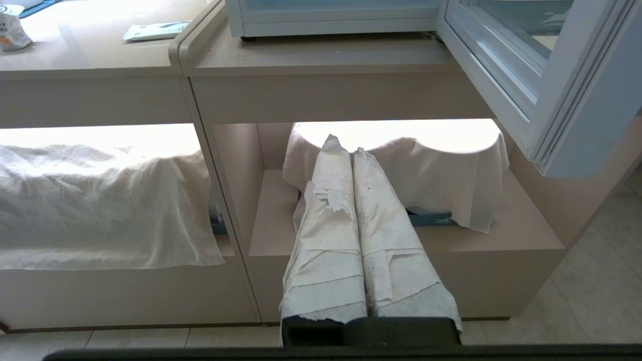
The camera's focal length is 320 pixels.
nearer of the point at (109, 88) and the point at (576, 139):
The point at (576, 139)
the point at (15, 144) depth estimate:
83.6 centimeters
camera depth of the point at (603, 290):
120.6 centimeters
the point at (128, 100) depth (from camera):
53.2 centimeters
true distance the point at (15, 144) to the point at (576, 139):
115.2 centimeters
farthest of the point at (572, 139) and the point at (264, 244):
The point at (264, 244)
spatial distance the point at (572, 139) to the point at (603, 290):
137.9 centimeters
